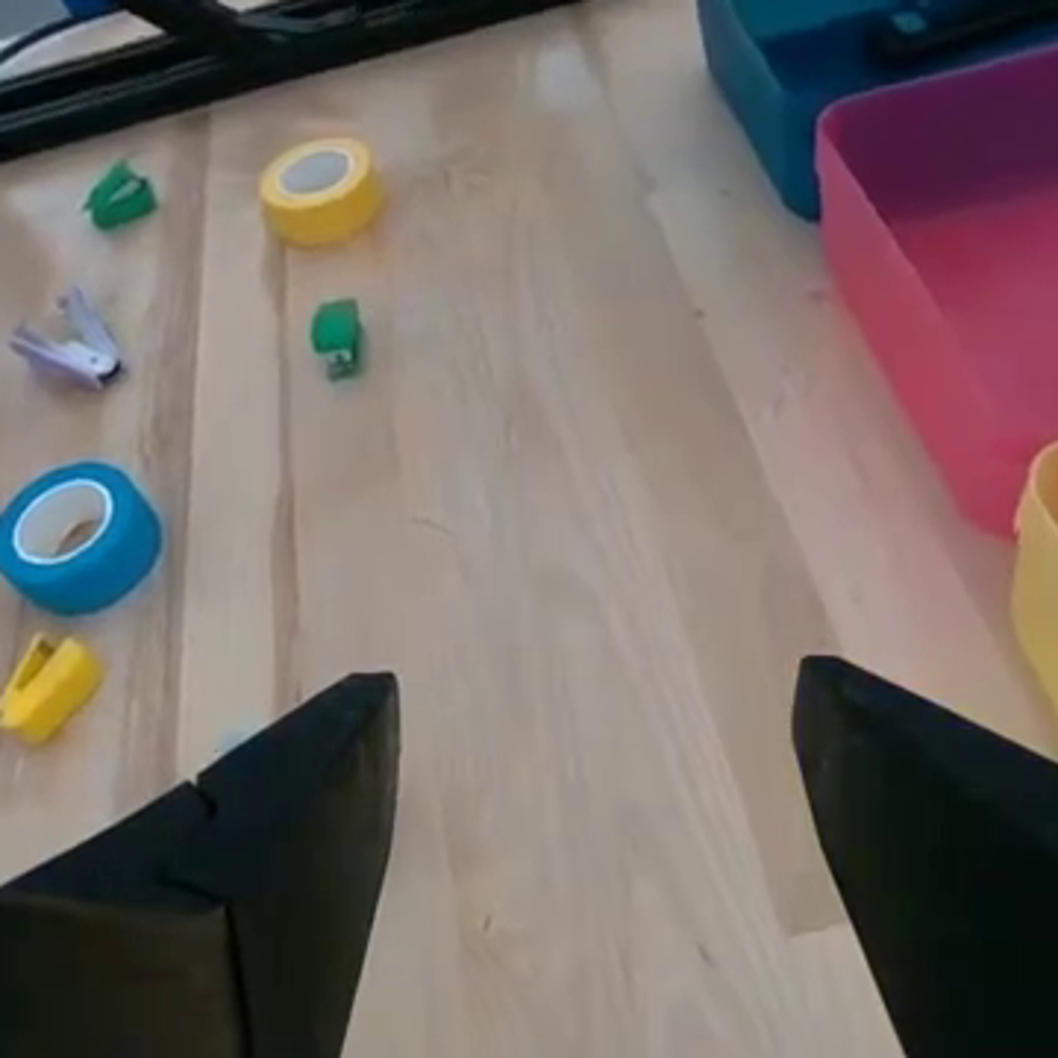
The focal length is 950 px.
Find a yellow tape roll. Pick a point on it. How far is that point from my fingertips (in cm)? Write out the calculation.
Where the fingertips would meet: at (595, 694), depth ≈ 10.9 cm
Yellow tape roll: at (318, 189), depth ≈ 50.5 cm
Forward = object depth − fingertip depth = 50.5 − 10.9 = 39.6 cm
Right of the fingertips ≈ -10.9 cm
Down from the fingertips ≈ -20.2 cm
Distance = √(forward² + right² + down²) = √(39.6² + (-10.9)² + (-20.2)²) = 45.8 cm
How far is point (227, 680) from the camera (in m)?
0.351
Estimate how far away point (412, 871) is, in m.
0.296
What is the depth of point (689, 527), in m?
0.352
